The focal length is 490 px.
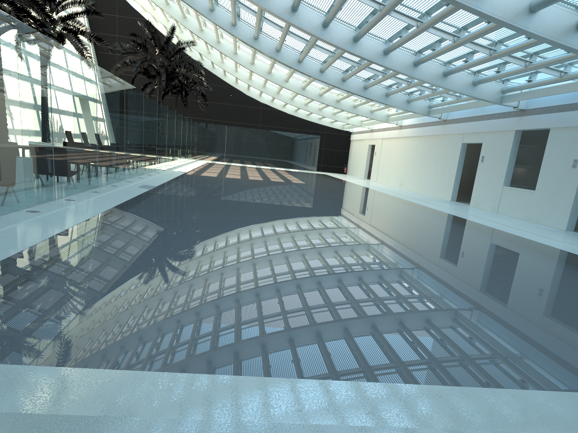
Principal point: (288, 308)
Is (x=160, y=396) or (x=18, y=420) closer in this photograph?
(x=18, y=420)

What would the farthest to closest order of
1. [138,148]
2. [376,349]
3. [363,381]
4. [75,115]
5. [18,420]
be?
1. [138,148]
2. [75,115]
3. [376,349]
4. [363,381]
5. [18,420]

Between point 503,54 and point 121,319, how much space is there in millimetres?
11479

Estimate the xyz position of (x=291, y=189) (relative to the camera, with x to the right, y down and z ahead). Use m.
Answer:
(0.09, -4.39, 18.18)

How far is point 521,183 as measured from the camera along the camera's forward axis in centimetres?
1771

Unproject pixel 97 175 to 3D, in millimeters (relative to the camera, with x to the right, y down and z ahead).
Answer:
(-4467, -3111, 11504)

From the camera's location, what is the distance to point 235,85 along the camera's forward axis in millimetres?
36287

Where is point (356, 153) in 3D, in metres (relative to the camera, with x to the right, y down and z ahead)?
(5.04, -11.59, 36.76)

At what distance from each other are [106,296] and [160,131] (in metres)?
17.7

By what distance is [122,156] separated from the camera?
13.8 meters

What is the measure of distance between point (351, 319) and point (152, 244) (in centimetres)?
324

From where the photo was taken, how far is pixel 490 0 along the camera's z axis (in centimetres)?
854

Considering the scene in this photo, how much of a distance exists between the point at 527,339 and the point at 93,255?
443 centimetres

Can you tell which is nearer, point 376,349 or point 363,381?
point 363,381

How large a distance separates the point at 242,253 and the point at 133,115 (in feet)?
35.4

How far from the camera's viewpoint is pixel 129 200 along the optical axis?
10.2 metres

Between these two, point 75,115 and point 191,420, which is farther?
point 75,115

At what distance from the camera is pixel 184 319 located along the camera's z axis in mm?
3739

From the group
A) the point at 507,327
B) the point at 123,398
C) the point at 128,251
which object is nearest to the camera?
the point at 123,398

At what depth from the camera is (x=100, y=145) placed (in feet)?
37.8

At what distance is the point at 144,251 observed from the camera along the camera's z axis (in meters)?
5.86

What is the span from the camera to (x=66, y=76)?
9.03 metres

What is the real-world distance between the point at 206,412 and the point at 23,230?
5.02 m
